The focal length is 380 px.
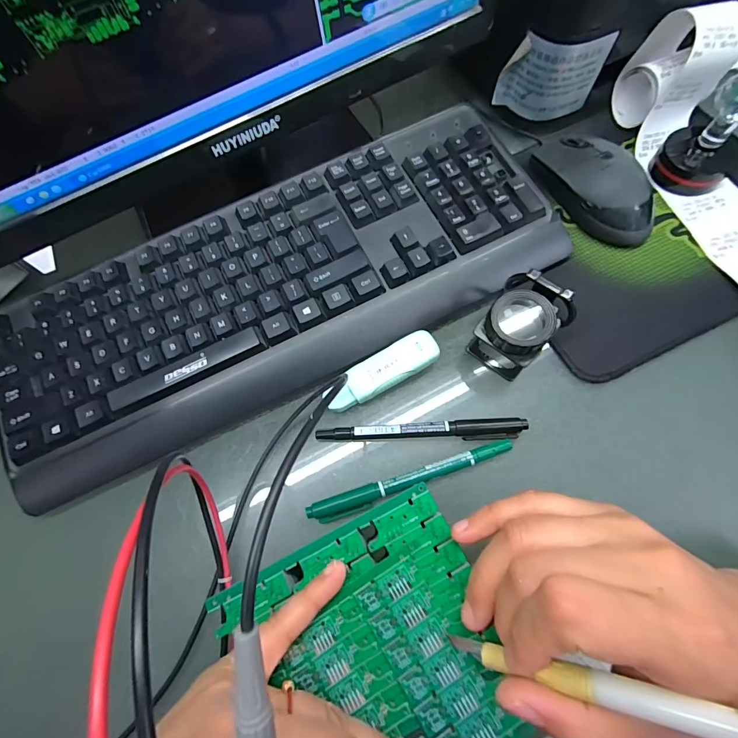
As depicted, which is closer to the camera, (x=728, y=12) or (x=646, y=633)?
(x=646, y=633)

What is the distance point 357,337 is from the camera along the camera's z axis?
28.4 centimetres

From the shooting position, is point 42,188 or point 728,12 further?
point 728,12

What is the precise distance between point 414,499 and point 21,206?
12.66 inches

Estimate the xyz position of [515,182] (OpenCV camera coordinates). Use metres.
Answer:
(0.113, -0.148, 0.301)

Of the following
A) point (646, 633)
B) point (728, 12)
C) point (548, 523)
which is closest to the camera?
point (646, 633)

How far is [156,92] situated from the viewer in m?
0.483

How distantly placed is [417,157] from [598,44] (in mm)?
161

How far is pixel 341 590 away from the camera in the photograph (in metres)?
0.194

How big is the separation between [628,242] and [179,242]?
34.8cm

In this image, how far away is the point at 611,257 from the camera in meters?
0.310

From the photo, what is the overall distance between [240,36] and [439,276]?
491mm

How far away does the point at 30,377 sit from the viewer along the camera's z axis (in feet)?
0.847

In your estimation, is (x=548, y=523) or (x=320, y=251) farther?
(x=320, y=251)

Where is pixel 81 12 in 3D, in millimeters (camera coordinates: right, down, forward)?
(-156, -194, 187)

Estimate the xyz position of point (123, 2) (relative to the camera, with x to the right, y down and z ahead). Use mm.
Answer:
(-136, -203, 192)

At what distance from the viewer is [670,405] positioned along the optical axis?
0.271m

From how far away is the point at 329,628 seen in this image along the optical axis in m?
0.189

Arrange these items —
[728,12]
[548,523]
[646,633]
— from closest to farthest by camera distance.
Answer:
1. [646,633]
2. [548,523]
3. [728,12]

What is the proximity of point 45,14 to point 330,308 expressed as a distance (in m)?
0.220

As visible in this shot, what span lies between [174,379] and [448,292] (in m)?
0.209

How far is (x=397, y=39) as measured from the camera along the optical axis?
278mm

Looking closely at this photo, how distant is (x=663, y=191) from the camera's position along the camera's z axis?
0.326 metres
